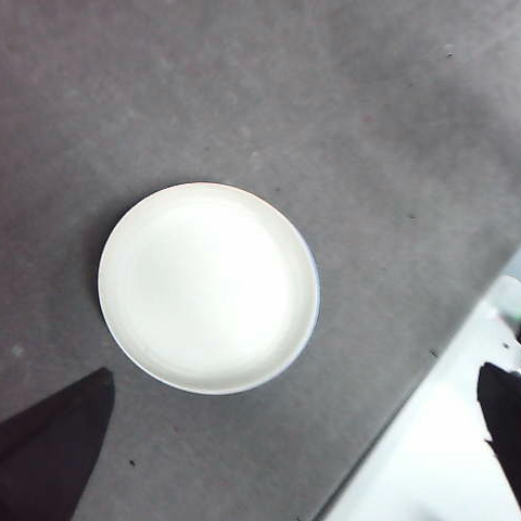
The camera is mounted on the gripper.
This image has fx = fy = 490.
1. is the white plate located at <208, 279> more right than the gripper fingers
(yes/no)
No
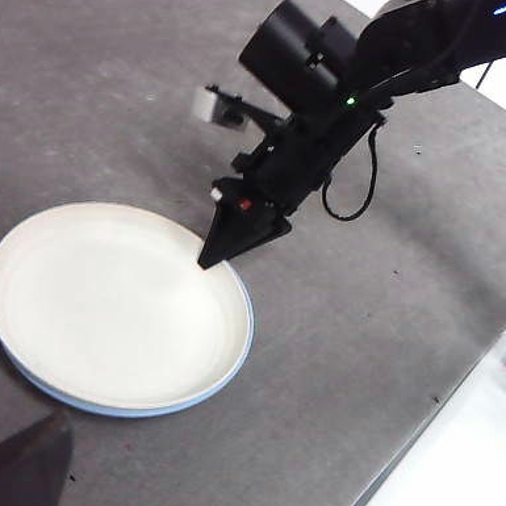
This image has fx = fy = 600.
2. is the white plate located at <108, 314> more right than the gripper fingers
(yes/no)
No
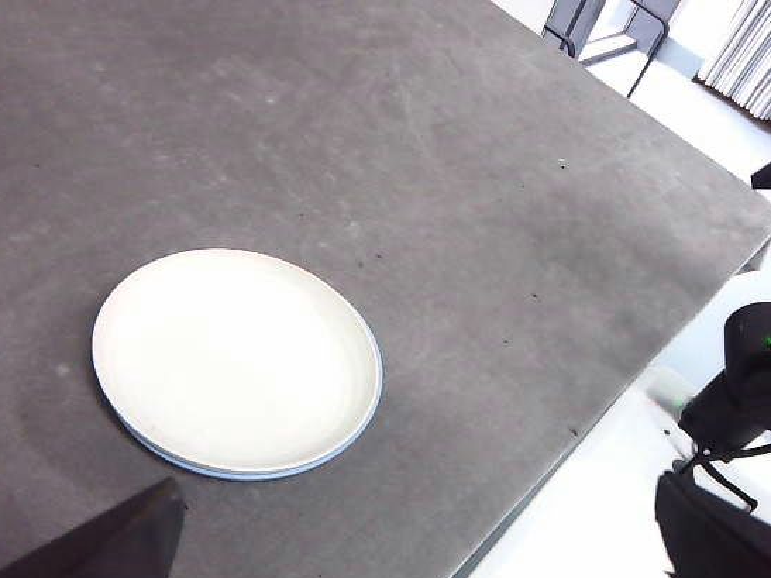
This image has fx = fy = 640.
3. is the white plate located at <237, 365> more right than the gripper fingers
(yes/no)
No
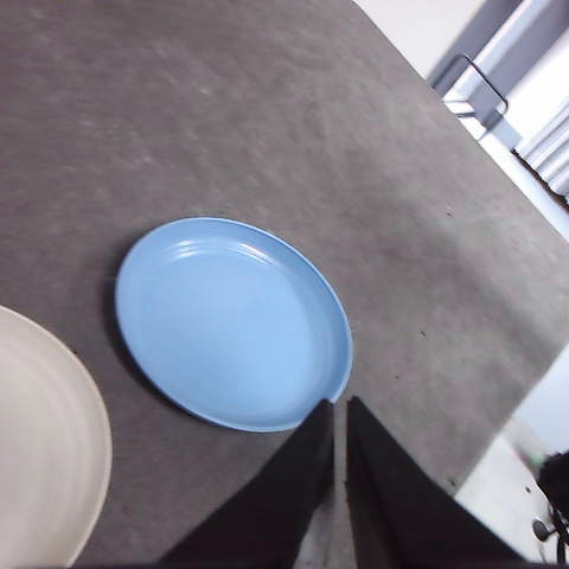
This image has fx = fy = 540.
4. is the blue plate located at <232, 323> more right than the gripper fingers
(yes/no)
No
